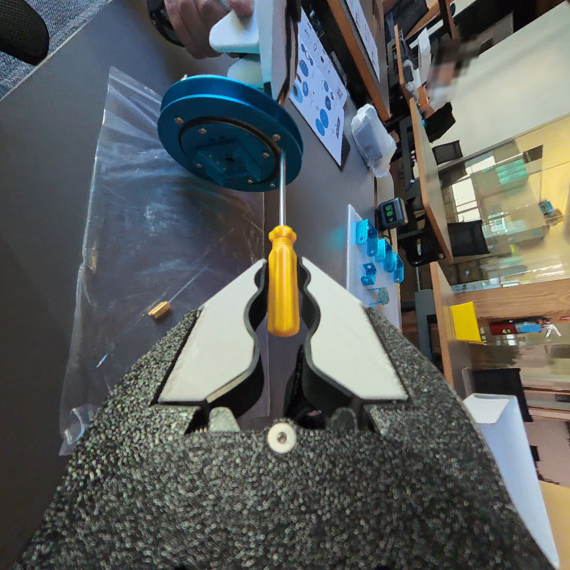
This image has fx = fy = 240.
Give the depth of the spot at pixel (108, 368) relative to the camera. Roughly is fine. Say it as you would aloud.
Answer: sixteen centimetres
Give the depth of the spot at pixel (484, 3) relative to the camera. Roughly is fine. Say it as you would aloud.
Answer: four hundred sixty-five centimetres
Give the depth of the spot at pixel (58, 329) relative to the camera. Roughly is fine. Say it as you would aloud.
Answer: fifteen centimetres
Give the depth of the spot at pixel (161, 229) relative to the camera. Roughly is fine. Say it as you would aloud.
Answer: twenty-one centimetres
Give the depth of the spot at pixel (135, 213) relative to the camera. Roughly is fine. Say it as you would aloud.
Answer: twenty centimetres
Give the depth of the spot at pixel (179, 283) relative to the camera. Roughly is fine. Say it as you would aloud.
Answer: twenty-one centimetres
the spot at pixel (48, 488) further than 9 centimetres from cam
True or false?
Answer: true
